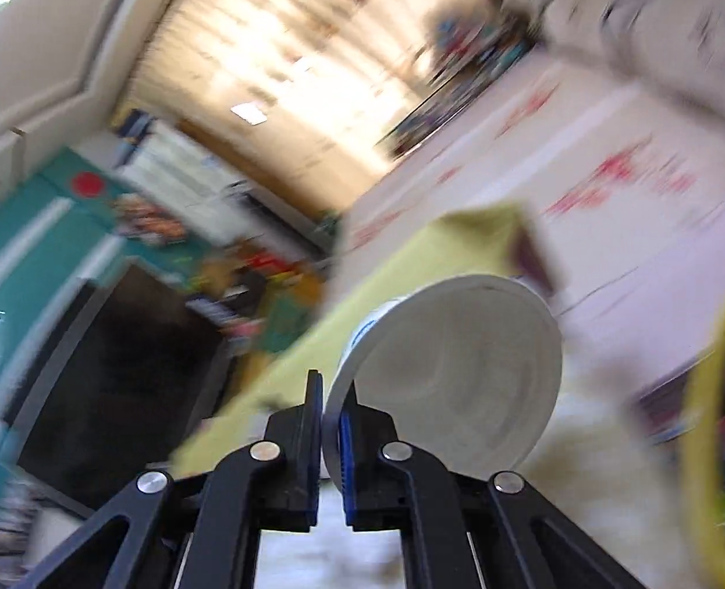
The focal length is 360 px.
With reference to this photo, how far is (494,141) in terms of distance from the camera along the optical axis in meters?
1.436

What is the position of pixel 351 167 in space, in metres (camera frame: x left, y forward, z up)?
(0.073, 2.713, 1.005)

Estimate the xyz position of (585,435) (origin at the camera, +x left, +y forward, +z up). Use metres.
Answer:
(-0.138, 0.175, -0.084)

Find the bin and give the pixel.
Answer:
(704, 437)

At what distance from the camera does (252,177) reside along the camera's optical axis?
100.42 inches

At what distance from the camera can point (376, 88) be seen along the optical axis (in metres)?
2.333

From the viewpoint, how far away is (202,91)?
2273mm

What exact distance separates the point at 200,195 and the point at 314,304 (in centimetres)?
116.8

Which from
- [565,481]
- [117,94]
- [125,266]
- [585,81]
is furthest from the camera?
[117,94]

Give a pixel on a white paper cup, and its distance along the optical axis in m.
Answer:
[455, 373], 0.140 m

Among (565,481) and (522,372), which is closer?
(522,372)

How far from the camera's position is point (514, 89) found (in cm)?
153.7

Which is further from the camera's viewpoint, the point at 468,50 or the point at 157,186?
the point at 157,186

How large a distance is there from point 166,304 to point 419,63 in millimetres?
2382

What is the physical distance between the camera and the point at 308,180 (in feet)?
9.105

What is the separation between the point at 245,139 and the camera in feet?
8.399

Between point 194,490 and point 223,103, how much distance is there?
293.8cm

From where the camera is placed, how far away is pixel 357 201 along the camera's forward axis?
260.7 cm

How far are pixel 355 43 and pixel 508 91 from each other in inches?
47.51
